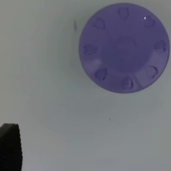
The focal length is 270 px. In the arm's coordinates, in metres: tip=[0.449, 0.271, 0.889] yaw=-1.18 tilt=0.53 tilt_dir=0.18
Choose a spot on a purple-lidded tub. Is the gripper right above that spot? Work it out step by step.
Purple-lidded tub: pixel (124, 47)
Where the gripper would land: (82, 111)
Gap right in the image ~ 0.031 m
Gap up in the image ~ 0.054 m
Image right, in the arm's axes = (cos(yaw), sin(yaw)) = (cos(-1.18), sin(-1.18)) = (0.381, -0.925)
Image up, in the arm's axes = (-sin(yaw), cos(yaw)) = (0.925, 0.381)
Move = gap right * image right + gap up * image up = 0.031 * (0.381, -0.925) + 0.054 * (0.925, 0.381) = (0.062, -0.008) m
Target = tip + move = (0.449, 0.271) + (0.062, -0.008) = (0.511, 0.263) m
Length of the move = sqrt(0.062**2 + (-0.008)**2) = 0.063 m
Lined up (within 0.02 m)? 0.063 >= 0.02, so no
